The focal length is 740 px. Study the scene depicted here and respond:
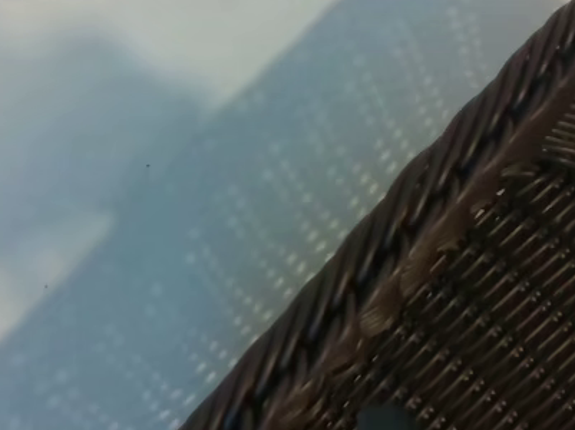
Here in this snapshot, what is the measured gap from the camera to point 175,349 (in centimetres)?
30.1

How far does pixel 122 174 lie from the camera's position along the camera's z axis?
0.992 feet

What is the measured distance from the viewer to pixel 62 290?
294 mm

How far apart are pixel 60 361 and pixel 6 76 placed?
0.115m

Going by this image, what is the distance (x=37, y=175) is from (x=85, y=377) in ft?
0.269

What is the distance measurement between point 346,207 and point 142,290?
3.68 inches

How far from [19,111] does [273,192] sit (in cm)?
10.8

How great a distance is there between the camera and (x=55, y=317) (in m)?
0.292

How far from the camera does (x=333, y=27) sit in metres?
0.329

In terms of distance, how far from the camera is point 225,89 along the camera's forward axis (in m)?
0.315

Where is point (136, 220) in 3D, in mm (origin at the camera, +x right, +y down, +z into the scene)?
(-61, 2, 302)

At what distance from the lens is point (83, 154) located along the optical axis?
30.0 cm

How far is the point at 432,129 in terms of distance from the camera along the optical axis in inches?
13.19

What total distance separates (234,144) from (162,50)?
4.9 cm

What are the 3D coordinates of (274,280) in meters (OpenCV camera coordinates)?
(-0.005, 0.028, 0.313)

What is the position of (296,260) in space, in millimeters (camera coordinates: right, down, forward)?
(4, 19, 316)

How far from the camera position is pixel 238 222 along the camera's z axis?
0.311 meters

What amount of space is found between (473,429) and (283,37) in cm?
18.4
